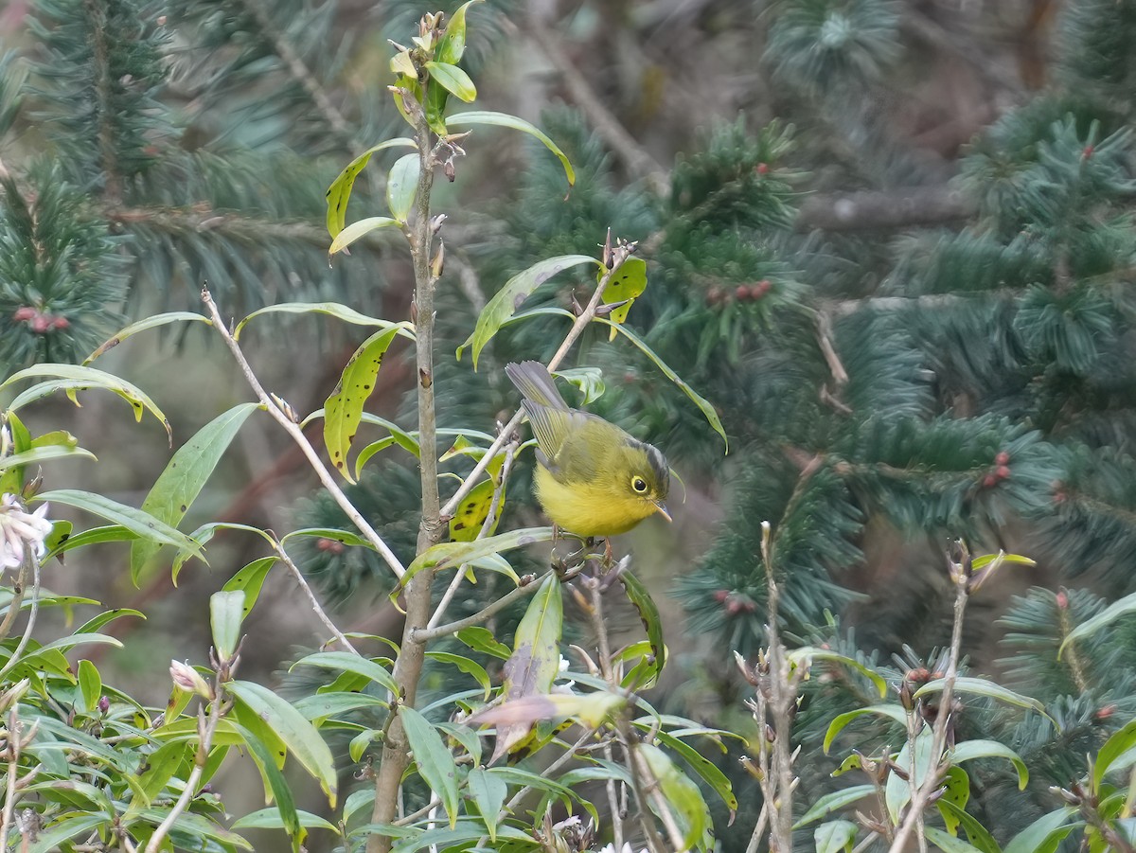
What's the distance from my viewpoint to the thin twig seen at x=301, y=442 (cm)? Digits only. 67.2
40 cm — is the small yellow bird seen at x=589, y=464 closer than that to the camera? No
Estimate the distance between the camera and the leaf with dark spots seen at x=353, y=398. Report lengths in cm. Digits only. 70.0
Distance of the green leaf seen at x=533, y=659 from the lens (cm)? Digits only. 61.6
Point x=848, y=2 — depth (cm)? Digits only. 95.6
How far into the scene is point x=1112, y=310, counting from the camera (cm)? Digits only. 86.8
